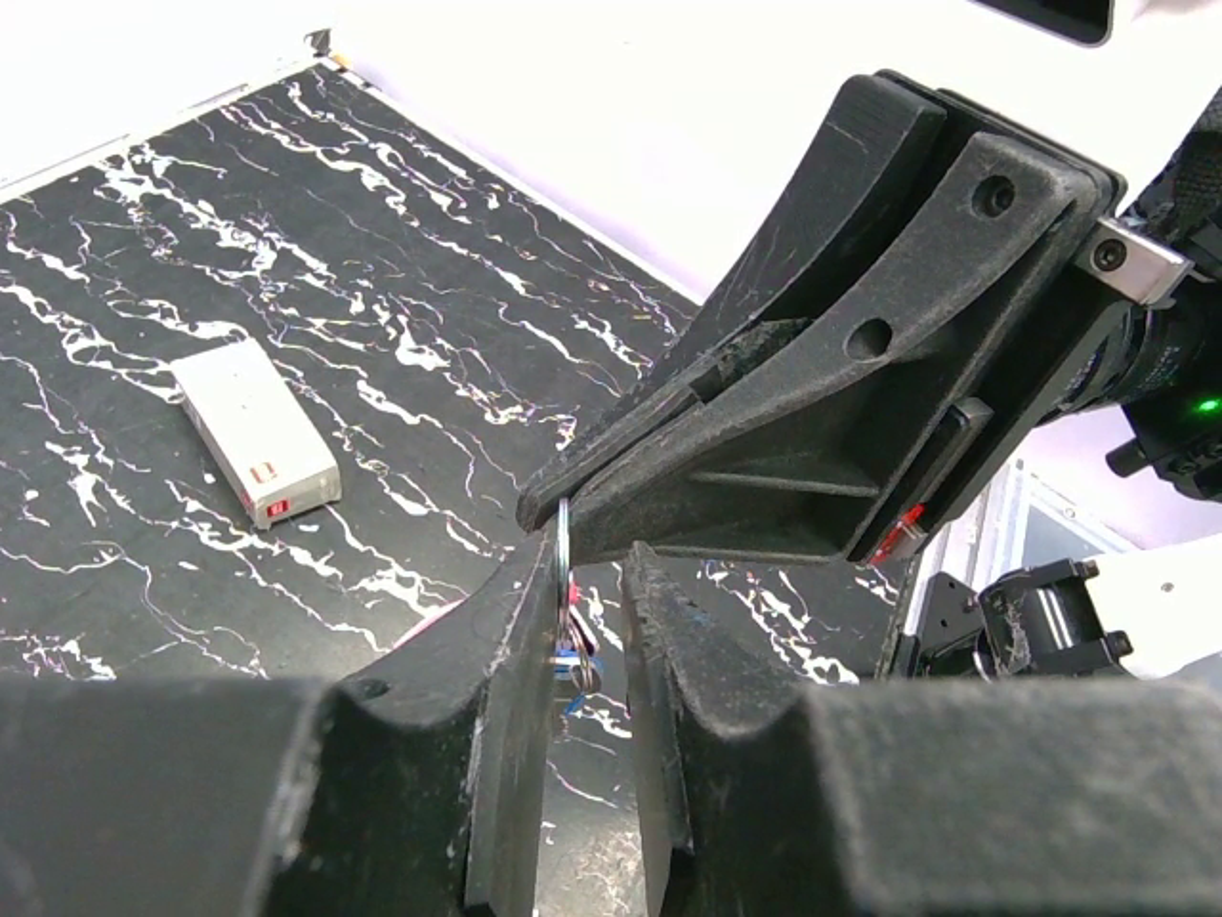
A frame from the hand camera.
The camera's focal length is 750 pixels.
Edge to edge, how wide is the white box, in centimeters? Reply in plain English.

About 5.7 cm across.

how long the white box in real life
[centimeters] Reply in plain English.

Around 11.7 cm, longest side.

